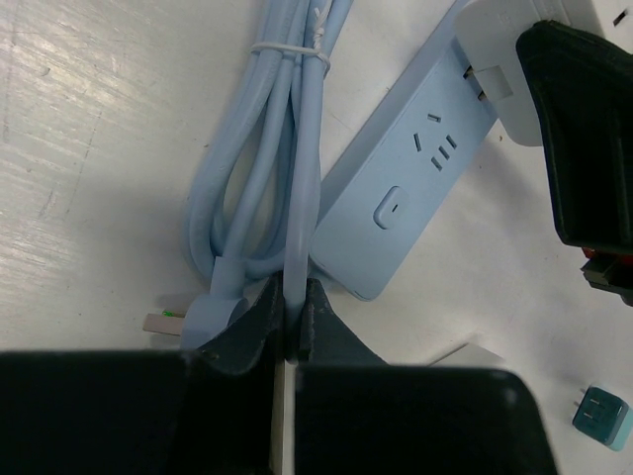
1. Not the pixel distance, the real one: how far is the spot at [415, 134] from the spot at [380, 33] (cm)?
Best guess: 5.3 cm.
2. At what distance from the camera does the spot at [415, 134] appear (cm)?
I'd estimate 16.2 cm.
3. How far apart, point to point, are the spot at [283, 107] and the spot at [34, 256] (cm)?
Just about 9.7 cm.
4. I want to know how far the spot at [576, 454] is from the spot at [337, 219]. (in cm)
Around 37.0 cm.
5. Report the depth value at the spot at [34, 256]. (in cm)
The depth is 12.7 cm.
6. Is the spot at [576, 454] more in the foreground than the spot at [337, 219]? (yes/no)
no
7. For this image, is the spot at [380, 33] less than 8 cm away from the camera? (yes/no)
no
